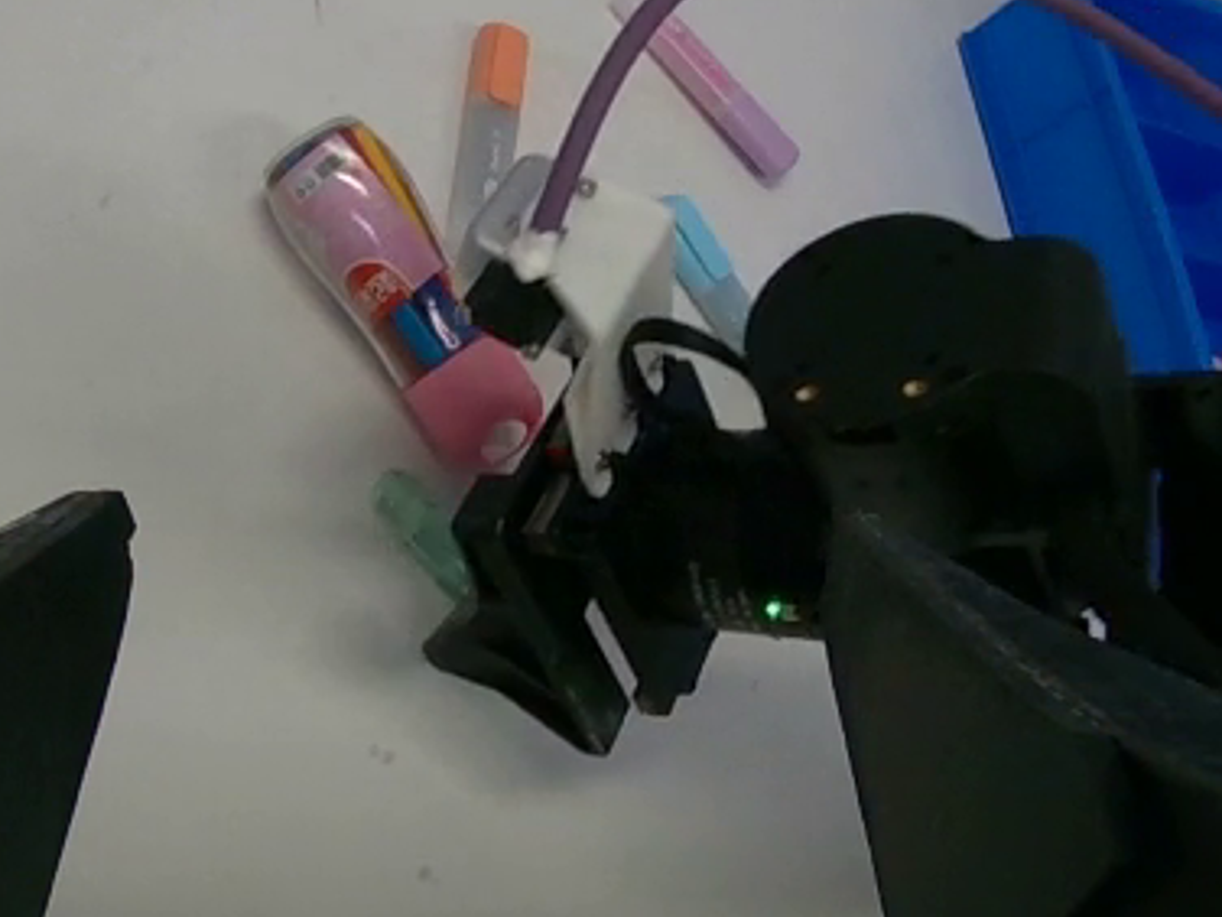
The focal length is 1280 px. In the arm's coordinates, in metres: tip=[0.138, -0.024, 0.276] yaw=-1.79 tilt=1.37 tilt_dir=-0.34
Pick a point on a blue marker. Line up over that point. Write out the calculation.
Blue marker: pixel (703, 265)
Going straight down, the gripper lands at: (15, 805)
Gap right in the picture ≈ 0.247 m
Gap up in the picture ≈ 0.247 m
Picture right, in the arm's axes = (cos(yaw), sin(yaw)) = (cos(-1.79), sin(-1.79)) = (-0.217, -0.976)
Picture up, in the arm's axes = (-sin(yaw), cos(yaw)) = (0.976, -0.217)
Move = gap right × picture right + gap up × picture up = 0.247 × (-0.217, -0.976) + 0.247 × (0.976, -0.217) = (0.187, -0.295) m
Target = tip + move = (0.138, -0.024) + (0.187, -0.295) = (0.325, -0.319) m
Length of the move = √(0.187² + (-0.295)²) = 0.349 m
Already lined up (within 0.02 m)? 0.349 ≥ 0.02, so no
